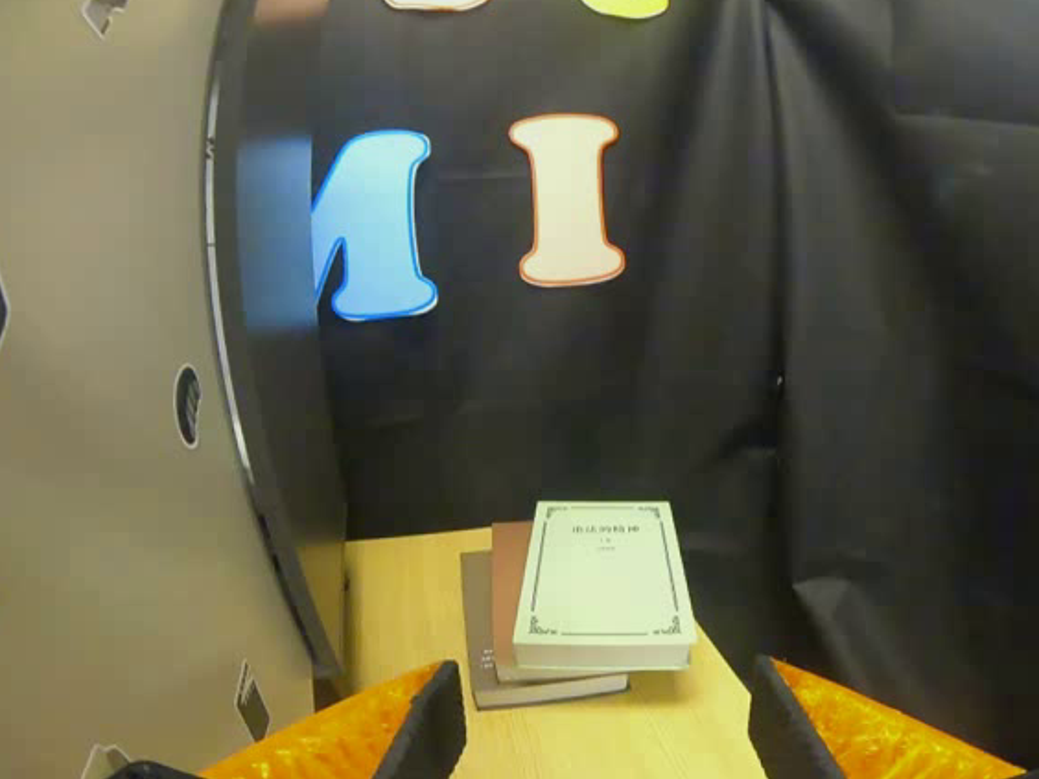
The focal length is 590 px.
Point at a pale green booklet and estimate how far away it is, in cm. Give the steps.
Position in the image: (605, 595)
Edges: (522, 586), (686, 586)
Size in pixels = 686 − 522 = 164 px
Real size ≈ 16.2 cm
Distance = focal length × real size / size in pixels = 590 × 16.2 / 164 = 58.3 cm
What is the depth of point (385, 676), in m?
0.55
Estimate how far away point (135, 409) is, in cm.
19.1
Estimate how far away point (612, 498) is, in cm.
98.7
